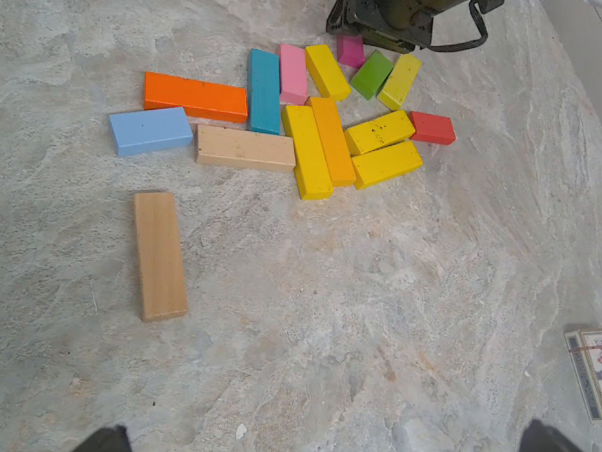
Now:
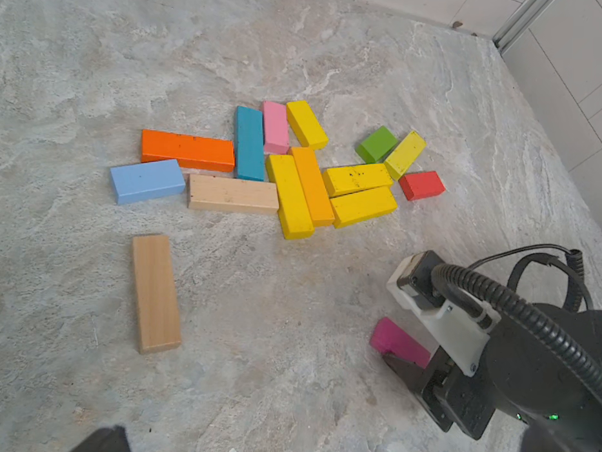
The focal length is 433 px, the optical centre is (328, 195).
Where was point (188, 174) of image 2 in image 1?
[195, 124]
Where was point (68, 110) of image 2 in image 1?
[62, 47]
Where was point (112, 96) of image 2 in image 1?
[112, 32]
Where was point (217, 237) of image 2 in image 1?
[228, 196]
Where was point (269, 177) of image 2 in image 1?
[285, 131]
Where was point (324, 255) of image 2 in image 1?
[344, 218]
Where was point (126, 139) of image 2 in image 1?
[128, 82]
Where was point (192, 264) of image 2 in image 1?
[200, 224]
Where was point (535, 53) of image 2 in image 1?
[580, 0]
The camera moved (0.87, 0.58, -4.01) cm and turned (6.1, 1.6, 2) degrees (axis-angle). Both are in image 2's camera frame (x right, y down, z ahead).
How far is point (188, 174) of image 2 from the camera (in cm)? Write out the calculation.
Match in image 1: (195, 124)
Lens distortion: small
Corrected for the turn = (195, 124) rotated by (-6.1, -1.6, -2) degrees = (182, 175)
Disparity in x = 182 - 188 = -6 px, too small to triangulate
Depth ≈ 41.5 cm
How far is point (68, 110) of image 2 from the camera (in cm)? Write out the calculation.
Match in image 1: (62, 47)
Lens distortion: small, but non-square pixels can throw off triangulation
Depth ≈ 38.9 cm
